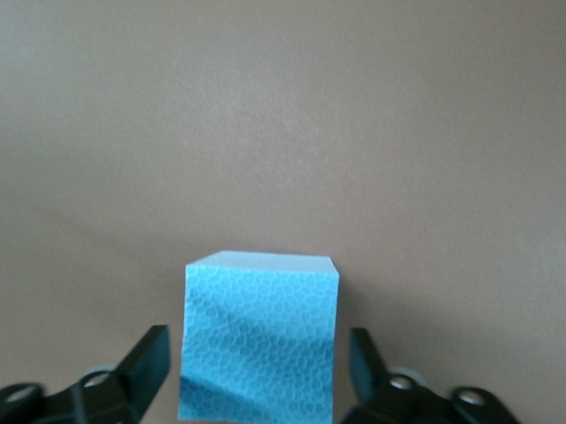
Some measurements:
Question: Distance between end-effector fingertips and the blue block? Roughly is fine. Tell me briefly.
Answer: Measured from the fingertips, the blue block is 3 centimeters away.

